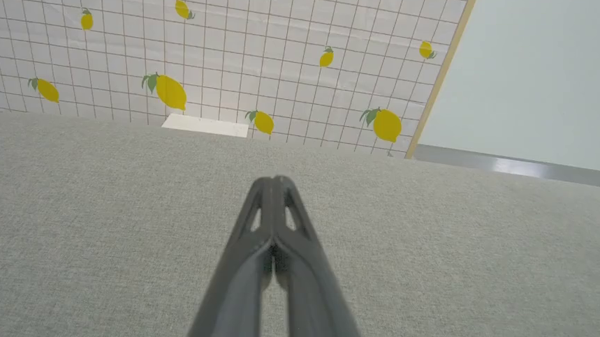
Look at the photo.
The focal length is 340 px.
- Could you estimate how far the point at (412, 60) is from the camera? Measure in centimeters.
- about 89.0 centimeters
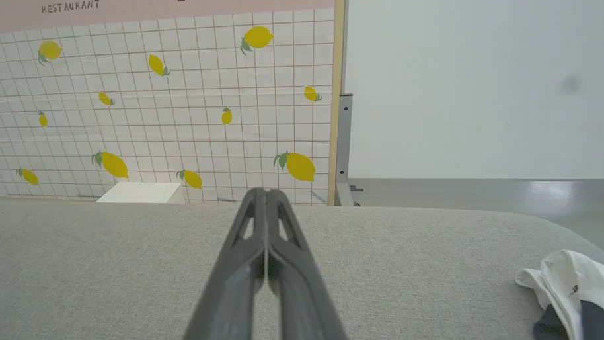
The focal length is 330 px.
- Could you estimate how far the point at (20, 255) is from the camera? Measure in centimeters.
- about 33.0 centimeters
